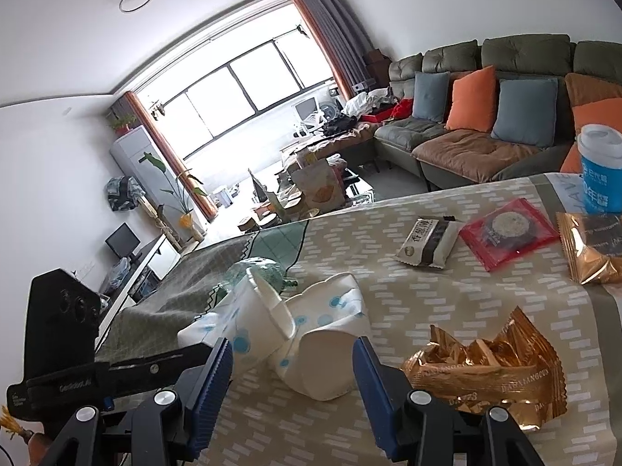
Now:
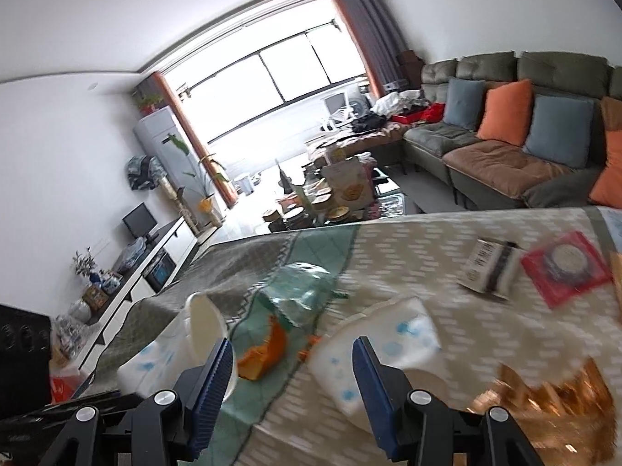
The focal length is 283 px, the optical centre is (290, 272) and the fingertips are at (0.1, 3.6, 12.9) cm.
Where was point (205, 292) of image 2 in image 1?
[177, 296]
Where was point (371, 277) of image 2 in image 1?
[319, 264]
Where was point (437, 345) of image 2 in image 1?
[359, 310]
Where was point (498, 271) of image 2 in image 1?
[435, 244]
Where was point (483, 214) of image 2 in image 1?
[424, 195]
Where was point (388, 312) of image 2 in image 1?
[323, 289]
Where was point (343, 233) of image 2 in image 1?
[295, 229]
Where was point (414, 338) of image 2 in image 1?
[343, 308]
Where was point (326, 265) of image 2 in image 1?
[280, 259]
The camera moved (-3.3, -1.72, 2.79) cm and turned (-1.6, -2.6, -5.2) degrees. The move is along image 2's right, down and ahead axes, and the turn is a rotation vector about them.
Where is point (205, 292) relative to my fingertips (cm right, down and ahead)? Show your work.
Match in image 1: (177, 296)
Lens distortion: too large to triangulate
Depth by eye ≈ 34.8 cm
Right of the camera ≈ -10.8 cm
Down from the camera ≈ 2.6 cm
Offset = (right, down, depth) - fingertips = (-10.8, 2.6, 34.8) - (0.1, 3.6, 12.9) = (-10.9, -1.0, 21.9) cm
Would closing now pinch that exact spot? no
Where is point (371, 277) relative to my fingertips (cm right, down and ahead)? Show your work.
Match in image 1: (319, 264)
Lens distortion: too large to triangulate
Depth by eye ≈ 25.5 cm
Right of the camera ≈ 7.6 cm
Down from the camera ≈ 0.5 cm
Offset = (right, down, depth) - fingertips = (7.6, 0.5, 25.5) - (0.1, 3.6, 12.9) = (7.5, -3.1, 12.6) cm
Would closing now pinch that exact spot? no
